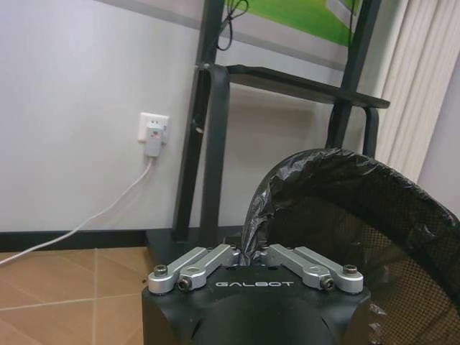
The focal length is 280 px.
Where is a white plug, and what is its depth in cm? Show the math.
Pixel: (154, 138)
Opposite edges: (151, 156), (156, 124)
Size in the image = sqrt((156 - 151)^2 + (156 - 124)^2) = 32 px
True size ≈ 9.5 cm
Depth = focal length * true size / size in the image = 280 * 9.5 / 32 = 83.1 cm
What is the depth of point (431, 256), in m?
0.254
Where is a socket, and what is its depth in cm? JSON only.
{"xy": [147, 118], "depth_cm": 82.8}
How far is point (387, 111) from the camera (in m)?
1.000
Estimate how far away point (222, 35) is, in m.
0.848
